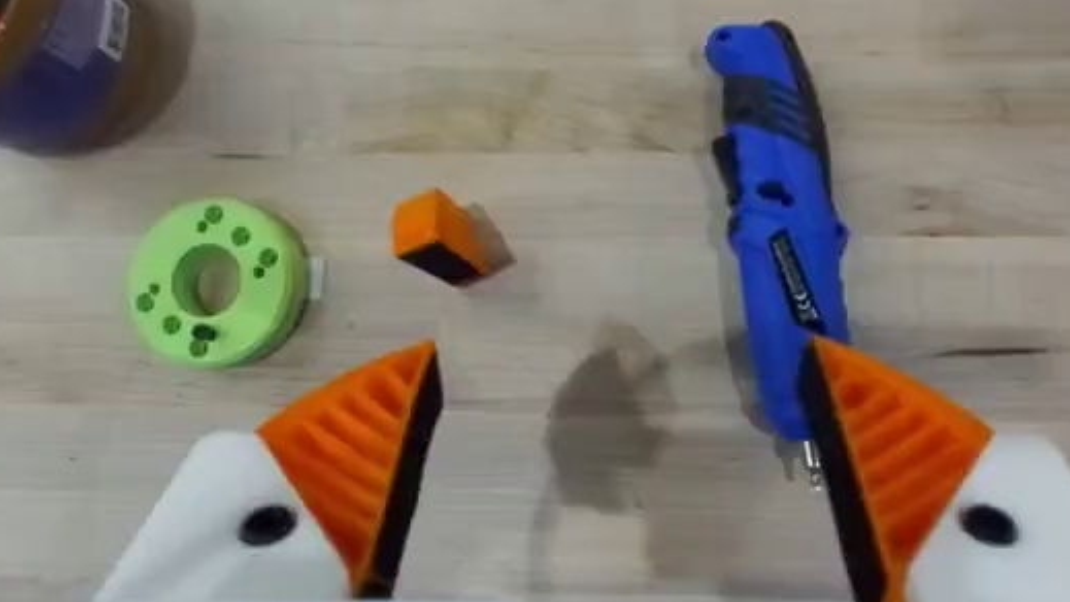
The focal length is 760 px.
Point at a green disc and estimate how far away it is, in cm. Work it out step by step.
Position in the image: (217, 231)
Opposite edges: (128, 282), (306, 282)
Size in pixels = 306 - 128 = 178 px
True size ~ 9.1 cm
Depth = focal length * true size / size in pixels = 760 * 9.1 / 178 = 38.9 cm
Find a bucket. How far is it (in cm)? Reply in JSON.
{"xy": [34, 97], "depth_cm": 35.5}
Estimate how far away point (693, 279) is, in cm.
39.0
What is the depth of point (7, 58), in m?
0.332
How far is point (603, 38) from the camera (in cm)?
40.6
